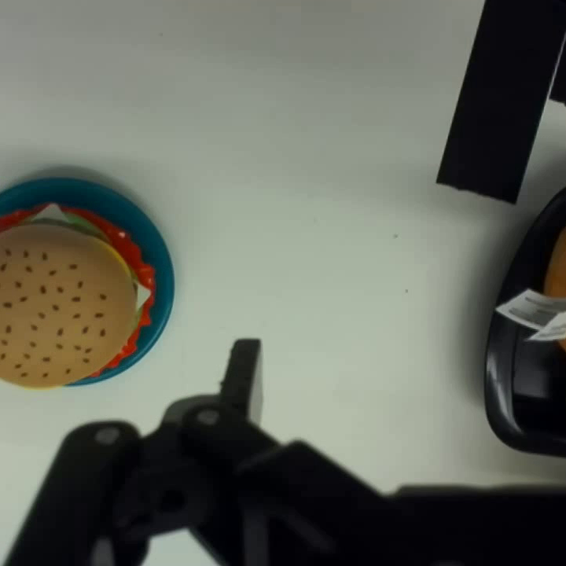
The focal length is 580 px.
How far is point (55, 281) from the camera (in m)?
0.217
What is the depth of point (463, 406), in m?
0.345
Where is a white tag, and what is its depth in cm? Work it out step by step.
Location: (543, 313)
Edge pixels: (538, 341), (542, 294)
Size in pixels = √((542 - 538)² + (341 - 294)²) = 47 px
True size ≈ 1.9 cm
Distance from the camera = focal length · true size / size in pixels = 580 · 1.9 / 47 = 23.4 cm
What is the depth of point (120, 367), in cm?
28.3
